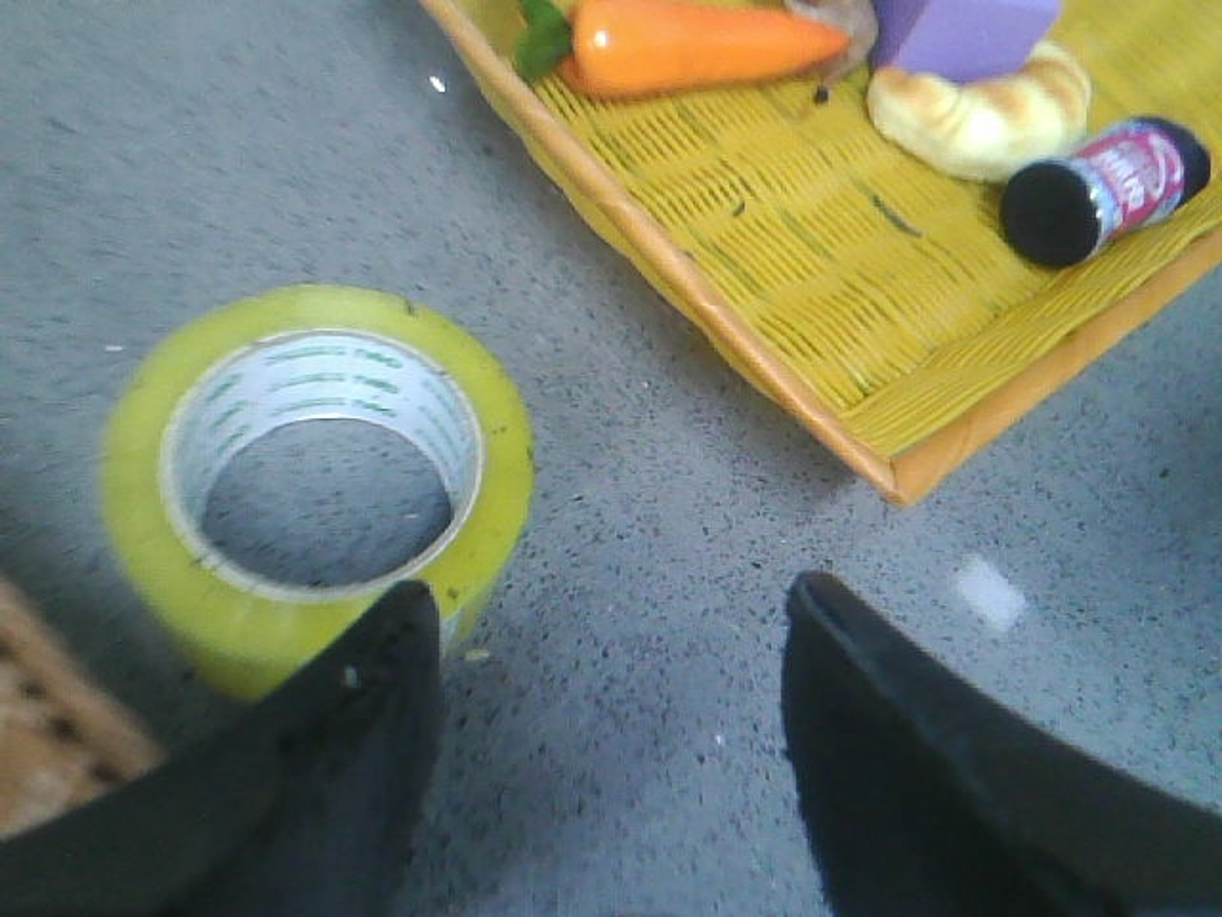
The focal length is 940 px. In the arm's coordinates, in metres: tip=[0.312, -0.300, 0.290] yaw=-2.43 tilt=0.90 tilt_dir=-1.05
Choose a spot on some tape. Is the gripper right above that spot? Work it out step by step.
Tape: at (506, 461)
Going straight down, the gripper lands at: (440, 837)
Error right in the image ≈ 0.003 m
Error up in the image ≈ 0.095 m
Image right, in the arm's axes = (cos(yaw), sin(yaw)) = (cos(-2.43), sin(-2.43)) = (-0.757, -0.653)
Image up, in the arm's axes = (-sin(yaw), cos(yaw)) = (0.653, -0.757)
Move = error right * image right + error up * image up = 0.003 * (-0.757, -0.653) + 0.095 * (0.653, -0.757) = (0.060, -0.074) m
Target = tip + move = (0.312, -0.300) + (0.060, -0.074) = (0.372, -0.374) m
Length of the move = sqrt(0.060^2 + (-0.074)^2) = 0.095 m
Lined up (within 0.02 m)? 0.095 >= 0.02, so no
